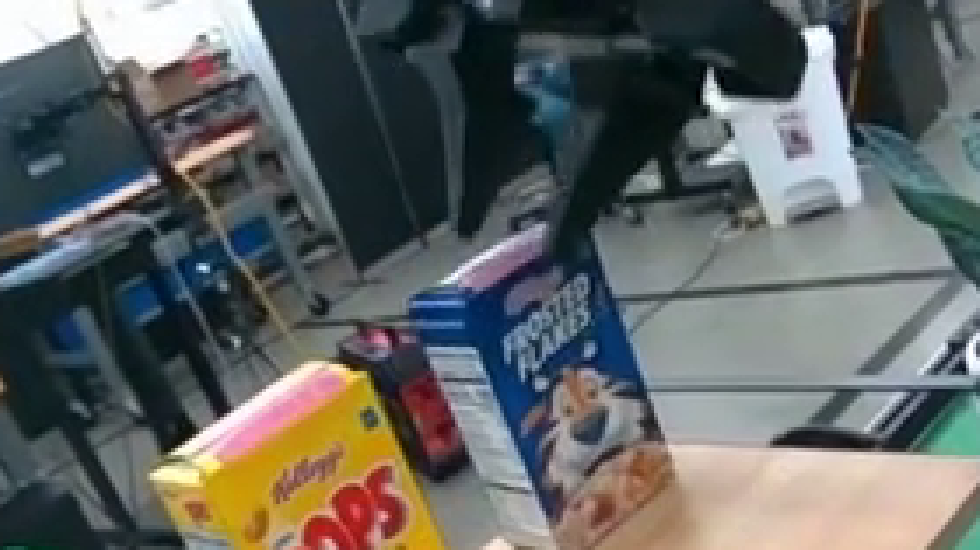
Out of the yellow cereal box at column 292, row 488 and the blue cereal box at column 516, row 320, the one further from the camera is the blue cereal box.
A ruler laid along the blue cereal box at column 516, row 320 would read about 128 mm.
